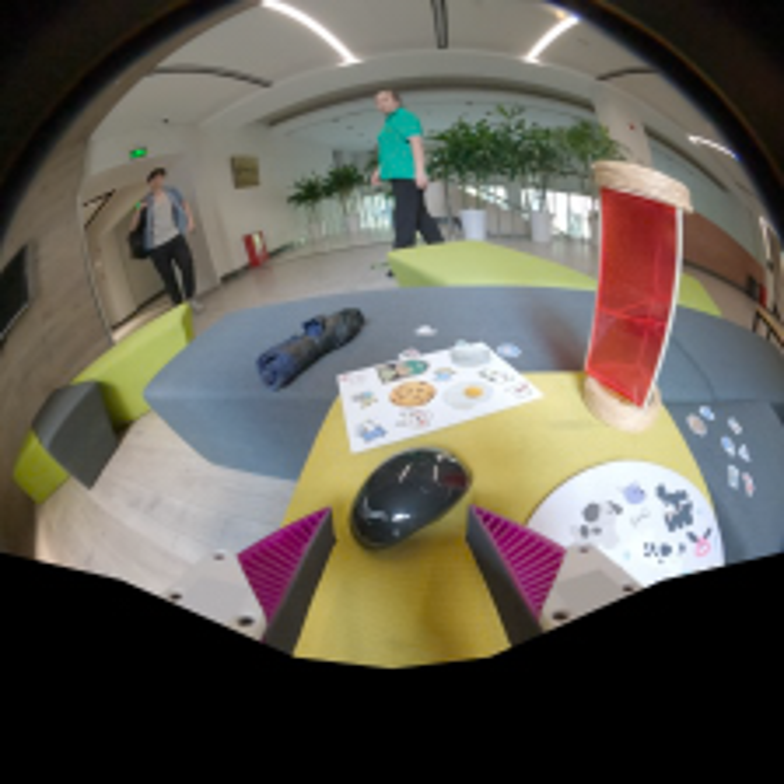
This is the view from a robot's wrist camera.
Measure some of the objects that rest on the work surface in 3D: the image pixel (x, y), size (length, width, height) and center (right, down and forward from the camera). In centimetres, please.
black computer mouse: [414, 488], [9.3, 5.3, 3.0], [1.1, 8.1, 21.9] cm

